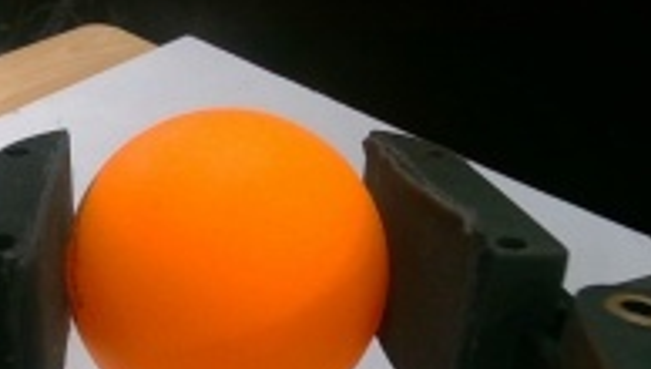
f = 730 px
The surface at (283, 1) and the surface at (414, 65) are 0.31 meters apart.
Seen from the camera, the surface at (152, 38) lies at a depth of 1.64 meters.
In this photo, of the surface at (578, 263) and the surface at (414, 65), the more distant one is the surface at (414, 65).
In camera coordinates, the surface at (307, 8) has a depth of 1.41 meters.
Between the surface at (11, 41) and the surface at (226, 18), the one closer to the camera is the surface at (226, 18).
The camera is separated from the surface at (283, 1) by 1.44 meters.
distance from the surface at (11, 41) to the surface at (152, 38) is roughly 0.50 meters
